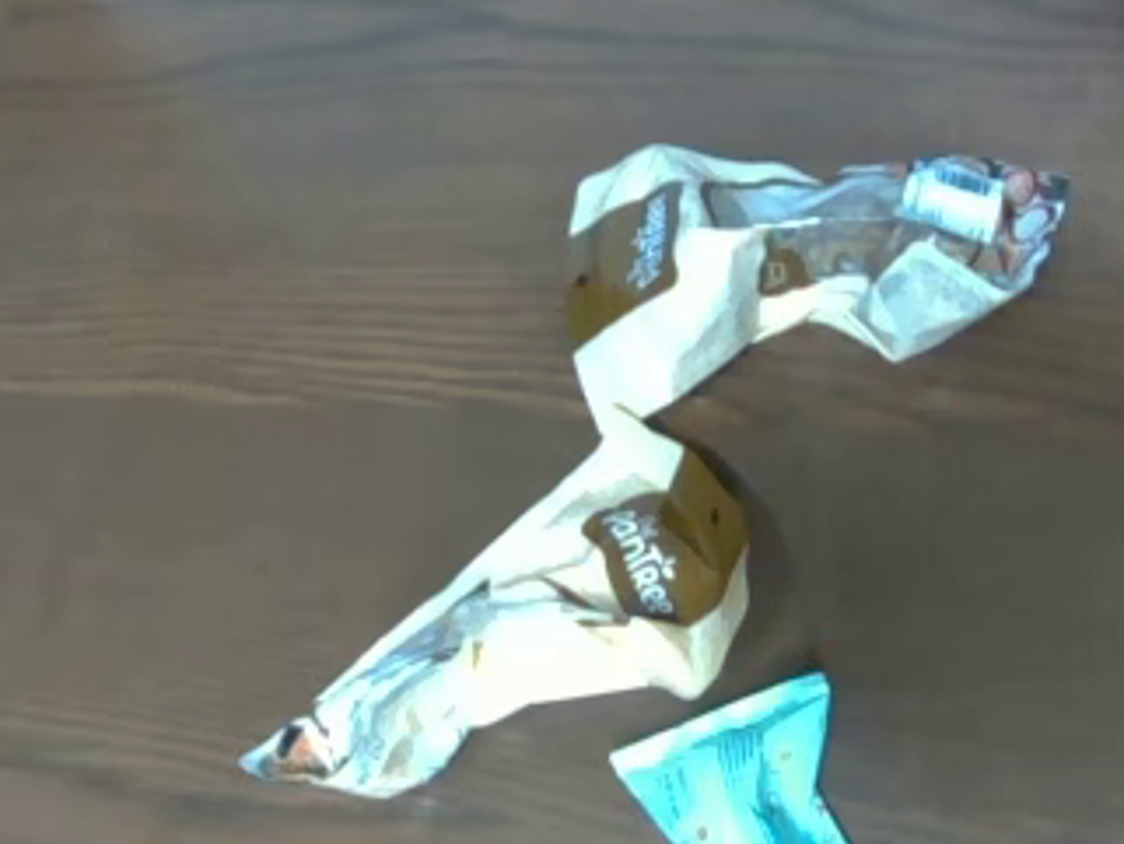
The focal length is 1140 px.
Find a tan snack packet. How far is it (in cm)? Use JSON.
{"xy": [600, 597], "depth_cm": 43.6}
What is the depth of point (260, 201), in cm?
61.9
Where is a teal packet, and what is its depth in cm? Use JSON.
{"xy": [723, 772], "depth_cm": 39.8}
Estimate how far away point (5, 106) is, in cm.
70.5
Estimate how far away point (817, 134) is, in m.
0.546
